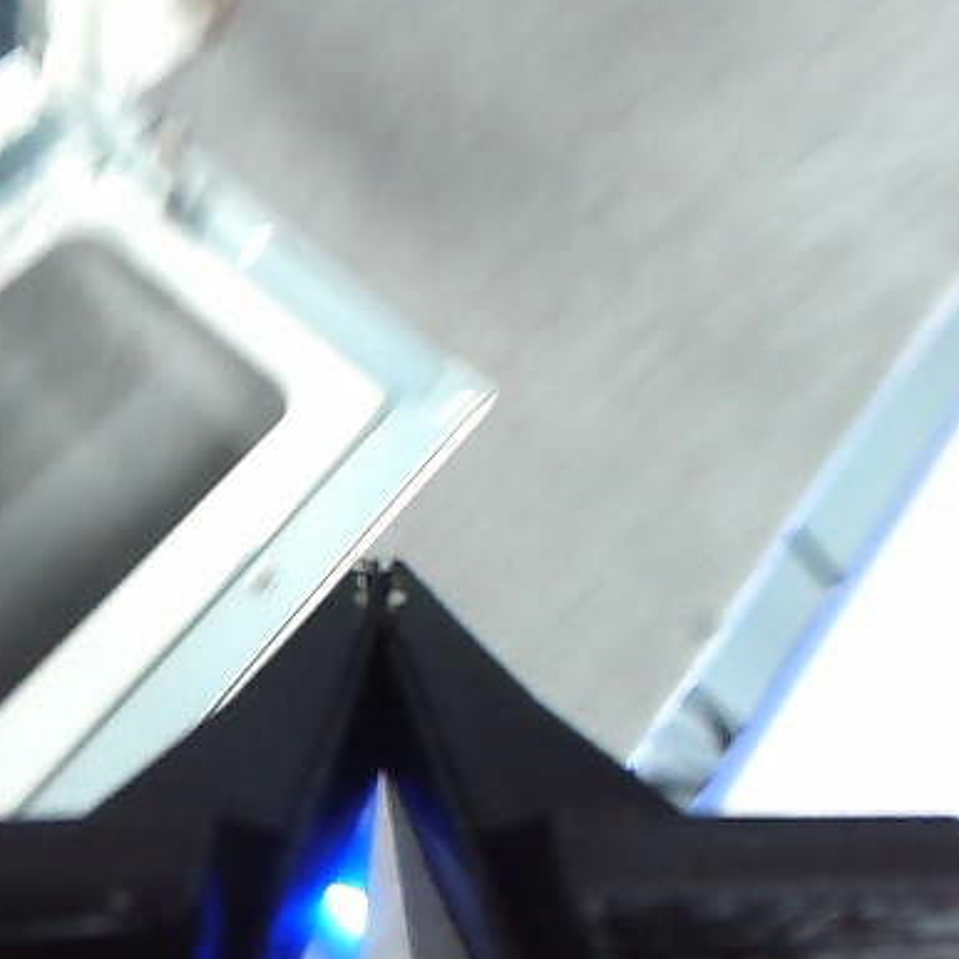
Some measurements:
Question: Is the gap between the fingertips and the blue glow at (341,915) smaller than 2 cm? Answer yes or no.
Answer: No

